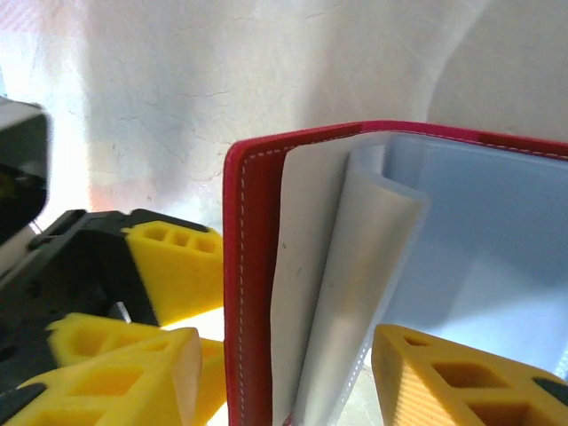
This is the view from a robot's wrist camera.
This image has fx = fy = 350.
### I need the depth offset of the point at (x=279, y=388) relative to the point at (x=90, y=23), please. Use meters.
-0.154

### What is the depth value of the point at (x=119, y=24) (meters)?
0.232

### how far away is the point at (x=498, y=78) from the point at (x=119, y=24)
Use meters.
0.234

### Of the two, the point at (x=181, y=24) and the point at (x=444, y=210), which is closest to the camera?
point at (x=444, y=210)

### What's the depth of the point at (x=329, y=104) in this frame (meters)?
0.140

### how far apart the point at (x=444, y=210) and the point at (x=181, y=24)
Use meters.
0.167

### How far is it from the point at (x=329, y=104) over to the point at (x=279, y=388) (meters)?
0.105

